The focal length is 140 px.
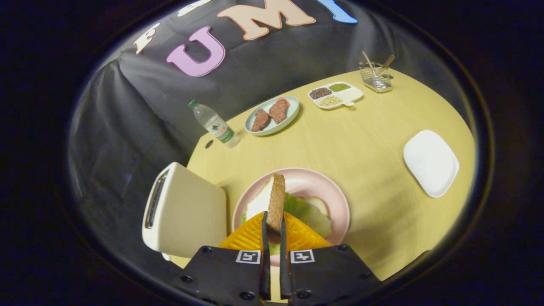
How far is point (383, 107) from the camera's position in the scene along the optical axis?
10.76 inches

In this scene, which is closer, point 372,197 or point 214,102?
point 372,197

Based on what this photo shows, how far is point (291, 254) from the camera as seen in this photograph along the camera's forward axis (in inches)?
2.53

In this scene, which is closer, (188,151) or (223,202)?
(223,202)

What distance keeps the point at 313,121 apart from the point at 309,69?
429mm

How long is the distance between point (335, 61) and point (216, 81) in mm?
621

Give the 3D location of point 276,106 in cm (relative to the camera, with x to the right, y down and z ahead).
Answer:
(0.4, -21.2, 46.8)

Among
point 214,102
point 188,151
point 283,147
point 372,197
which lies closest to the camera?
point 372,197

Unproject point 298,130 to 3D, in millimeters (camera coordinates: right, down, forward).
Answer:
(64, -87, 371)

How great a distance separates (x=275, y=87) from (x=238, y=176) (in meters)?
0.549

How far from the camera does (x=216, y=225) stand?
9.48 inches

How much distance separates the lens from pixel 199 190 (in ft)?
0.822

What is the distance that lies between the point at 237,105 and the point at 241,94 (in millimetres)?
79

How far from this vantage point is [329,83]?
1.613ft

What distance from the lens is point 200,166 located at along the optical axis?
51.7 cm

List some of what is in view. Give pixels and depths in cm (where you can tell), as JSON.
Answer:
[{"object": "upright brown-crusted bread slice", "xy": [272, 197]}, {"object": "round pink plate", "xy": [336, 199], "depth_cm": 19.9}]

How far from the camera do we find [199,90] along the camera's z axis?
0.591m

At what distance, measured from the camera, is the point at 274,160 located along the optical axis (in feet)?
1.120
